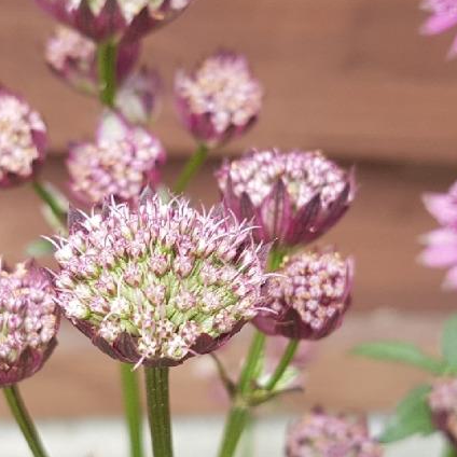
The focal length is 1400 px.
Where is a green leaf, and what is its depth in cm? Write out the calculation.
Position in the image: (400, 355)
Endpoints: (356, 346), (443, 364)
Size in pixels = sqrt((443 - 356)^2 + (364 - 346)^2) = 89 px
Physical size ≈ 1.5 cm
Distance = focal length * physical size / size in pixels = 1400 * 1.5 / 89 = 23.6 cm
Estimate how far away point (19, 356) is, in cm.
16.7
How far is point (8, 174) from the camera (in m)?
0.198
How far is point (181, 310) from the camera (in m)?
0.155
